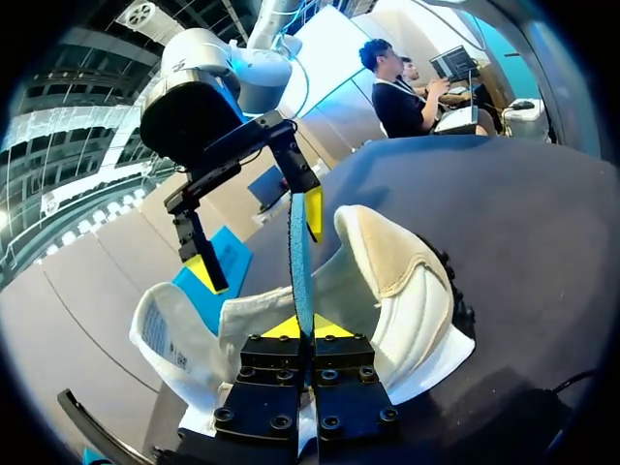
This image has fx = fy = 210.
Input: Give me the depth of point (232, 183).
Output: 2312 mm
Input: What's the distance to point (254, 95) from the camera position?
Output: 246 mm
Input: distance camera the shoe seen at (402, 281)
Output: 88 mm
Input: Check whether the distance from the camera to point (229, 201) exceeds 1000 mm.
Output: Yes
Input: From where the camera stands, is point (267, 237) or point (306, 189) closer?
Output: Point (306, 189)
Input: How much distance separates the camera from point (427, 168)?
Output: 319 mm
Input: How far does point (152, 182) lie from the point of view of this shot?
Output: 5591 mm
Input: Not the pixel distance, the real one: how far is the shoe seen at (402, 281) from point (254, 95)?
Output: 309 mm
